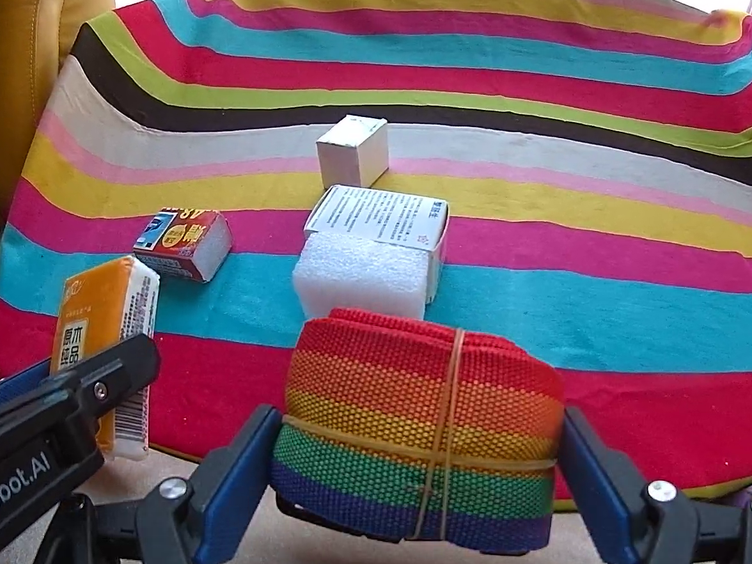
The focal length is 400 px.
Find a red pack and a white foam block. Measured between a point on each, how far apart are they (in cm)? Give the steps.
Red pack: pixel (180, 242), depth ≈ 19.8 cm
White foam block: pixel (340, 270), depth ≈ 16.1 cm
Gap across the image ≈ 10.8 cm
Depth gap = 19.8 − 16.1 = 3.7 cm
Distance = √(gap across the image² + depth gap²) = √(10.8² + 3.7²) = 11.4 cm
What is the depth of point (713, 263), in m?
0.228
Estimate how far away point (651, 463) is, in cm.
15.1
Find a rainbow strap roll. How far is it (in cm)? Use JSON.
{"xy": [418, 429], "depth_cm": 8.9}
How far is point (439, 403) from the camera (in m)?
0.091
